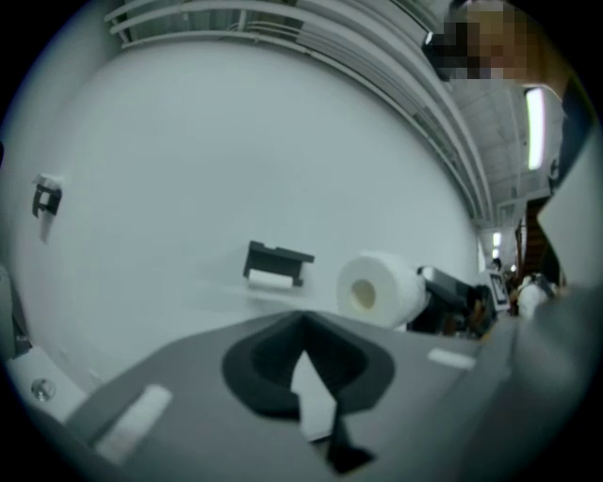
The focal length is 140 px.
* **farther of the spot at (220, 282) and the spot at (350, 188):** spot at (350, 188)
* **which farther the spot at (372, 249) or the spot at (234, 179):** spot at (372, 249)
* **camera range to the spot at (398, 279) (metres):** 0.129
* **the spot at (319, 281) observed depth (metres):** 0.473
